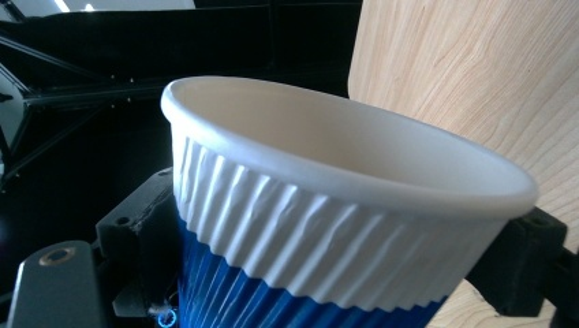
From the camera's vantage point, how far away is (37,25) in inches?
42.19

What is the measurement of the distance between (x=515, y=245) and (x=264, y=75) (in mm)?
1392

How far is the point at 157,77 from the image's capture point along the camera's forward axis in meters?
1.30

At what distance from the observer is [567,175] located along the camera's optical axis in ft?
0.53

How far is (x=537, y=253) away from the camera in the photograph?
0.06 m

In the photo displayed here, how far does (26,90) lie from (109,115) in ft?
1.00

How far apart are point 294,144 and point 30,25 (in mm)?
1422

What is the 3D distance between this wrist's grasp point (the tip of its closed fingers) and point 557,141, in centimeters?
15.3

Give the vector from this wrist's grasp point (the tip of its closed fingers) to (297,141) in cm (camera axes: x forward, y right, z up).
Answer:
(0.5, -0.6, 1.5)

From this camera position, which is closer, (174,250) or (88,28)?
(174,250)

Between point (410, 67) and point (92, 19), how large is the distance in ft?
4.02

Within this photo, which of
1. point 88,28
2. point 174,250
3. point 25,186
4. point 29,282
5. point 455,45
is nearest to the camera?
point 29,282

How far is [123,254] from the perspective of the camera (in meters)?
0.06

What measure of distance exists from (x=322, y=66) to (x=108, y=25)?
35.41 inches

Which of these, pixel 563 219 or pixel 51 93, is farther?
pixel 51 93

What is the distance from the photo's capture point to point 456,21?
24.5cm

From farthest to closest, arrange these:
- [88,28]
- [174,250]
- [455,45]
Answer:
[88,28] > [455,45] > [174,250]

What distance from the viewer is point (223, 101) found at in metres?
0.09

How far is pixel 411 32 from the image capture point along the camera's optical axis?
12.87 inches

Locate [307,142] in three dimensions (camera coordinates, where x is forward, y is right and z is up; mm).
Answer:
(119, 8, 8)

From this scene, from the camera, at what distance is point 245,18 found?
1.20 meters

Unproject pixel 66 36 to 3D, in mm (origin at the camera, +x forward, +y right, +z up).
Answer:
(1109, -838, 480)

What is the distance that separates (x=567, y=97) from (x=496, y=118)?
0.05m

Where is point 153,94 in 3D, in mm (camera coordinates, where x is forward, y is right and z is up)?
(1292, -590, 300)

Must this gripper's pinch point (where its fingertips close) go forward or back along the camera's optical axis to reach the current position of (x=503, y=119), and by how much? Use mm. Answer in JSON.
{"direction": "forward", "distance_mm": 91}

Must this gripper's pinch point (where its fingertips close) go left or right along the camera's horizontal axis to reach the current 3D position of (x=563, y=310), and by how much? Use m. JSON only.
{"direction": "right", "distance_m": 0.045}

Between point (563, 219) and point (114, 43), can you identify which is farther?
point (114, 43)
